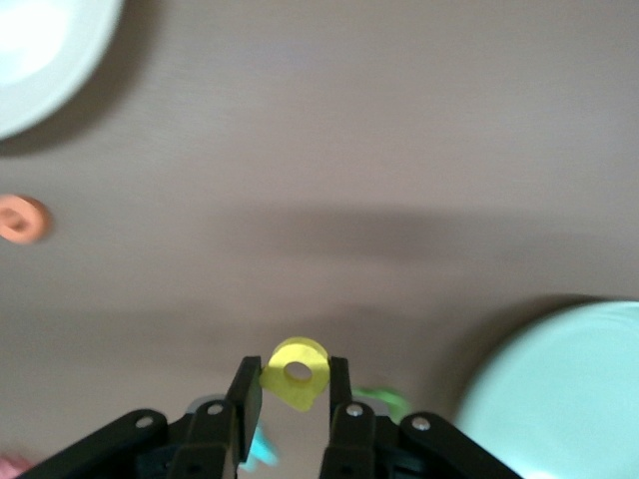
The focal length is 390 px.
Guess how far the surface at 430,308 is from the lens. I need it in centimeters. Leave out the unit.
25.2
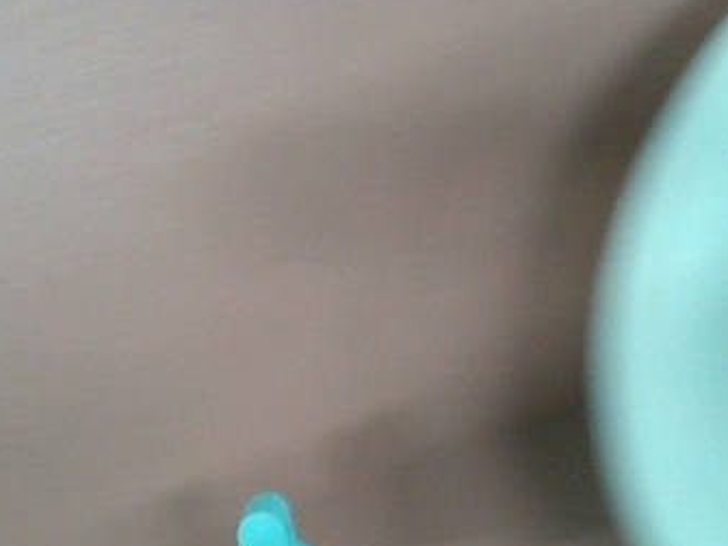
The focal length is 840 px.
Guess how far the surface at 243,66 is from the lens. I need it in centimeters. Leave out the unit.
18.1
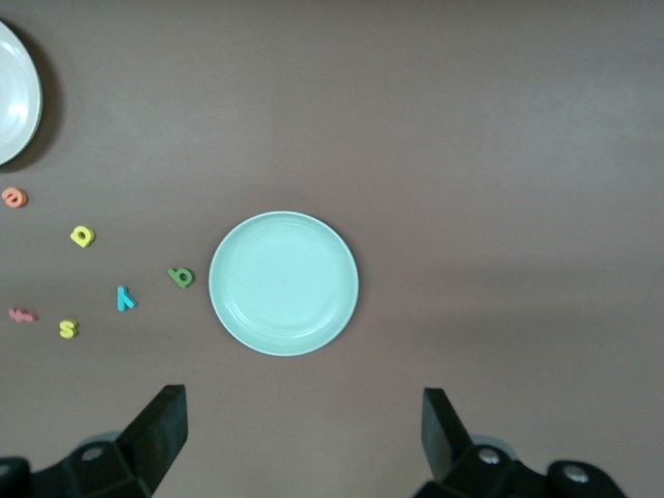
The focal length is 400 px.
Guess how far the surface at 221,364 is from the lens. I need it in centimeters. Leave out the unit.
58.3
